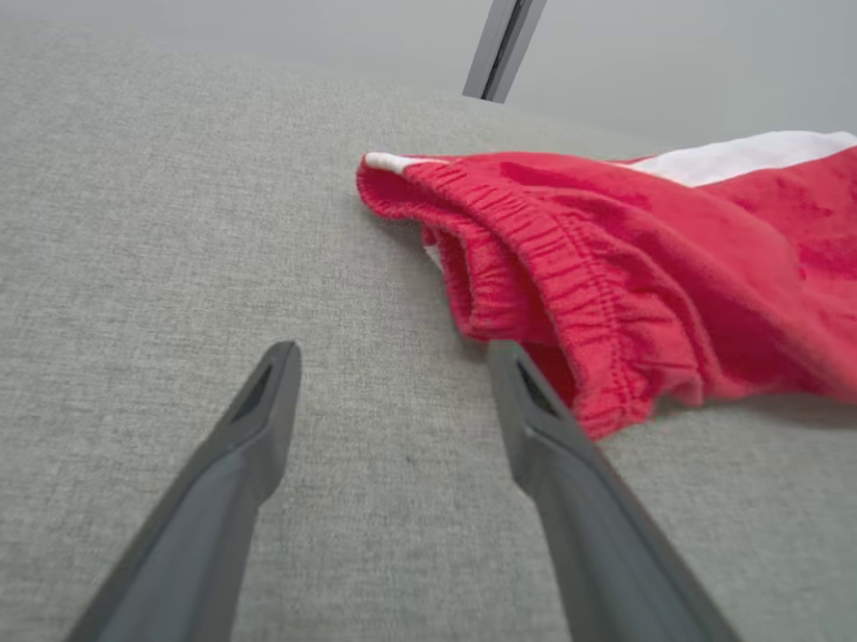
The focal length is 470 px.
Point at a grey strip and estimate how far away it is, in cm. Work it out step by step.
Location: (497, 58)
Edges: (488, 13), (533, 31)
Size in pixels = sqrt((533 - 488)^2 + (31 - 13)^2) = 48 px
Actual size ≈ 6.6 cm
Distance from the camera = focal length * actual size / size in pixels = 470 * 6.6 / 48 = 64.6 cm
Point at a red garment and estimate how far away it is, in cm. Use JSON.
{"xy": [784, 279], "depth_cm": 16.8}
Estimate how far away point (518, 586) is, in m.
0.115
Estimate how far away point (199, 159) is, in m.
0.200
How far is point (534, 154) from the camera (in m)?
0.182
